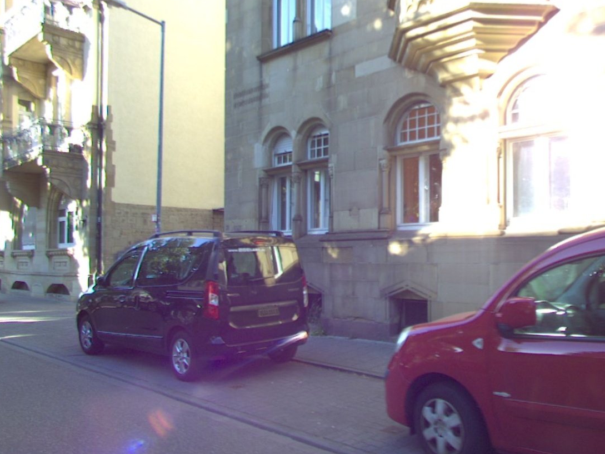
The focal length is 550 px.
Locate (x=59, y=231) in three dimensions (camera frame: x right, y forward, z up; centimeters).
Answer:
(-819, 1997, -17)

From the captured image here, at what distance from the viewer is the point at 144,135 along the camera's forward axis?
18278mm

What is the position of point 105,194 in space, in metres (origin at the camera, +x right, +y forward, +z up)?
(-5.84, 17.47, 0.93)

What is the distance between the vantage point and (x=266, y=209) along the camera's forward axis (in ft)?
37.4

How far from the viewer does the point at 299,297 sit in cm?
749

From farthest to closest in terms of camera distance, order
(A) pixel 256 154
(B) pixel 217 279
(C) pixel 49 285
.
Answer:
(C) pixel 49 285
(A) pixel 256 154
(B) pixel 217 279

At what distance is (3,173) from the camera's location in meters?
19.8

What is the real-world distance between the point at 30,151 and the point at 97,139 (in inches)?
167

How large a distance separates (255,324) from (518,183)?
4232mm

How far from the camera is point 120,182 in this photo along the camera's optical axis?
17735 mm

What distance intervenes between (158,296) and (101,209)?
1103 centimetres

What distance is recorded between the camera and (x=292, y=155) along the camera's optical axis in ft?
35.0

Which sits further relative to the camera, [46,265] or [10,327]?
[46,265]

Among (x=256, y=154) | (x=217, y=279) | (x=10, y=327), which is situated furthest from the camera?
(x=10, y=327)

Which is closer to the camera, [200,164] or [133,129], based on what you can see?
[133,129]

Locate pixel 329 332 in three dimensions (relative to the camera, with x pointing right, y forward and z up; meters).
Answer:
(0.48, 9.58, -1.78)

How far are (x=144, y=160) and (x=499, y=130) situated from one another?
13.3 m

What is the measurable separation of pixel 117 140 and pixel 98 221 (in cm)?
246

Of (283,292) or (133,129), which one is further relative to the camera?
(133,129)

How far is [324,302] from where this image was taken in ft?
31.9

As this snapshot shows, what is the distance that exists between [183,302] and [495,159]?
4.55m

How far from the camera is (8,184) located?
22.6m

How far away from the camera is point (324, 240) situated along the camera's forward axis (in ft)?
32.3
